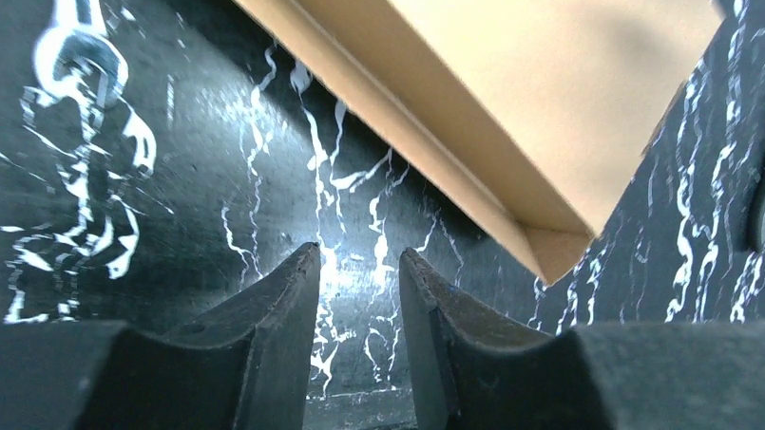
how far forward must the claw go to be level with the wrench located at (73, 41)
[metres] 0.090 metres
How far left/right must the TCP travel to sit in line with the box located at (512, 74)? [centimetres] right: 7.5 centimetres
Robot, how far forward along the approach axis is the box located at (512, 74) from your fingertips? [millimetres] 97 millimetres
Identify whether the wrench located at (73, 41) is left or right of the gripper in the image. left
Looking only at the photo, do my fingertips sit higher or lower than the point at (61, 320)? higher
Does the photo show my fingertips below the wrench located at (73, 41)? yes
